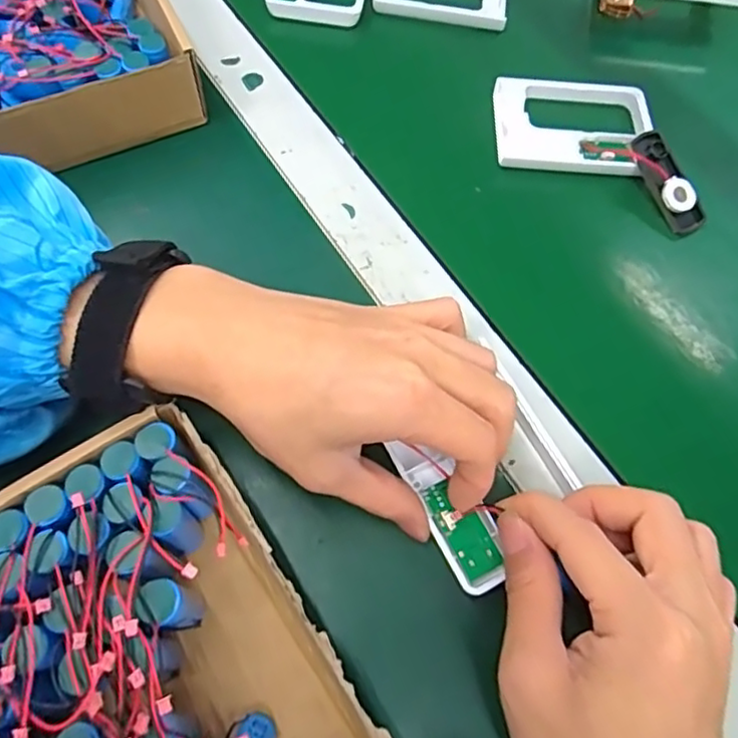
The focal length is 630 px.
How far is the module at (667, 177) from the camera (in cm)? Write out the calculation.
Edge pixels: (641, 133), (695, 231)
Physical size ~ 6.6 cm
Size in pixels = sqrt((695 - 641)**2 + (231 - 133)**2) = 112 px
Distance from the camera = focal length * physical size / size in pixels = 630 * 6.6 / 112 = 37.1 cm
